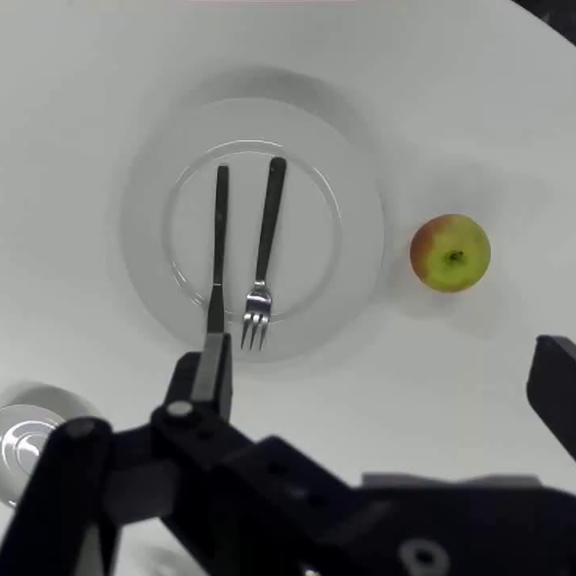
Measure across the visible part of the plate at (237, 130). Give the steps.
Actual size ~ 25.8 cm
Edge pixels: (120, 229), (384, 229)
Apparent size = 384 - 120 = 264 px
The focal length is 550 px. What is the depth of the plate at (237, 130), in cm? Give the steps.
Distance = focal length * actual size / apparent size = 550 * 25.8 / 264 = 53.8 cm
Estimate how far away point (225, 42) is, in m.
0.507
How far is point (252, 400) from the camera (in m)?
0.583
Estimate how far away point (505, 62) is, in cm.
47.6
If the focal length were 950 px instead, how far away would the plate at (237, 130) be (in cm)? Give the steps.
Distance = focal length * actual size / apparent size = 950 * 25.8 / 264 = 92.8 cm
